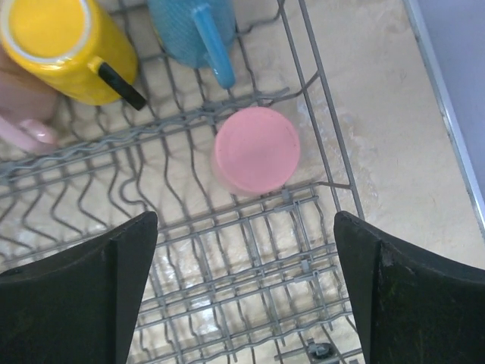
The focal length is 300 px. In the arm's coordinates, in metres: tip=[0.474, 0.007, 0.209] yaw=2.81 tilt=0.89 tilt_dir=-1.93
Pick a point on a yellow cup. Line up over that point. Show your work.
Yellow cup: at (68, 42)
Where the gripper would land: (240, 198)
Offset right in the picture ≈ -0.139 m
Offset up in the picture ≈ 0.131 m
Picture right, in the arm's axes = (cos(yaw), sin(yaw)) = (cos(2.81), sin(2.81)) = (-0.946, 0.326)
Picture up, in the arm's axes = (-sin(yaw), cos(yaw)) = (-0.326, -0.946)
Move = offset right × picture right + offset up × picture up = -0.139 × (-0.946, 0.326) + 0.131 × (-0.326, -0.946) = (0.089, -0.169) m
New position = tip + move = (0.474, 0.007) + (0.089, -0.169) = (0.563, -0.162) m
Length of the move = √(0.089² + (-0.169)²) = 0.191 m
Lined up before moving (within 0.02 m)? 0.191 ≥ 0.02, so no
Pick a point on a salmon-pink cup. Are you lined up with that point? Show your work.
Salmon-pink cup: at (256, 147)
Where the gripper would land: (240, 198)
Offset right in the picture ≈ 0.010 m
Offset up in the picture ≈ 0.042 m
Picture right, in the arm's axes = (cos(yaw), sin(yaw)) = (cos(2.81), sin(2.81)) = (-0.946, 0.326)
Picture up, in the arm's axes = (-sin(yaw), cos(yaw)) = (-0.326, -0.946)
Move = offset right × picture right + offset up × picture up = 0.010 × (-0.946, 0.326) + 0.042 × (-0.326, -0.946) = (-0.023, -0.036) m
New position = tip + move = (0.474, 0.007) + (-0.023, -0.036) = (0.451, -0.029) m
Length of the move = √((-0.023)² + (-0.036)²) = 0.043 m
Lined up (within 0.02 m)? 0.043 ≥ 0.02, so no
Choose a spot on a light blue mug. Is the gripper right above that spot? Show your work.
Light blue mug: at (195, 29)
Where the gripper would land: (240, 198)
Offset right in the picture ≈ -0.039 m
Offset up in the picture ≈ 0.147 m
Picture right, in the arm's axes = (cos(yaw), sin(yaw)) = (cos(2.81), sin(2.81)) = (-0.946, 0.326)
Picture up, in the arm's axes = (-sin(yaw), cos(yaw)) = (-0.326, -0.946)
Move = offset right × picture right + offset up × picture up = -0.039 × (-0.946, 0.326) + 0.147 × (-0.326, -0.946) = (-0.011, -0.152) m
New position = tip + move = (0.474, 0.007) + (-0.011, -0.152) = (0.463, -0.145) m
Length of the move = √((-0.011)² + (-0.152)²) = 0.152 m
Lined up (within 0.02 m)? 0.152 ≥ 0.02, so no
